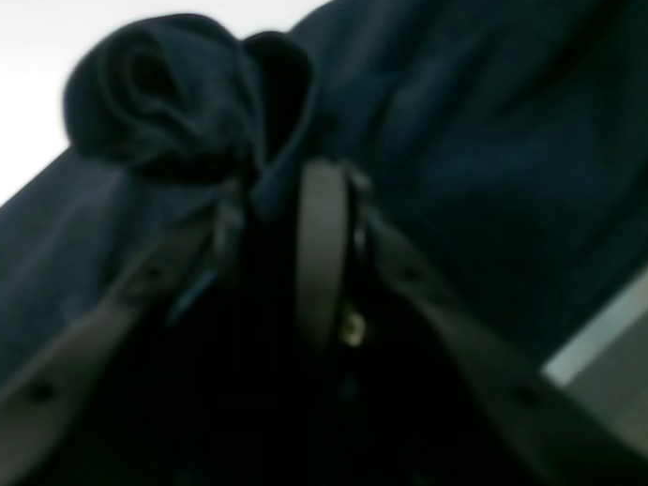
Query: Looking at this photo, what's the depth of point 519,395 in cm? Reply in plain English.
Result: About 6.6 centimetres from the camera.
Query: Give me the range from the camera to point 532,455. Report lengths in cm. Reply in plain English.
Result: 5.7 centimetres from the camera.
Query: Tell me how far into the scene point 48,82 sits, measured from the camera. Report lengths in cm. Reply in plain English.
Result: Close to 18.9 centimetres.
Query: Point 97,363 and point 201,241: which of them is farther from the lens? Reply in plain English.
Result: Point 201,241 is deeper.
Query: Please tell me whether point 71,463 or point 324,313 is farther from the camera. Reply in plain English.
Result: That's point 324,313.
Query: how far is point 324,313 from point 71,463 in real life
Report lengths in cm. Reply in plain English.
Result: 5.4 centimetres
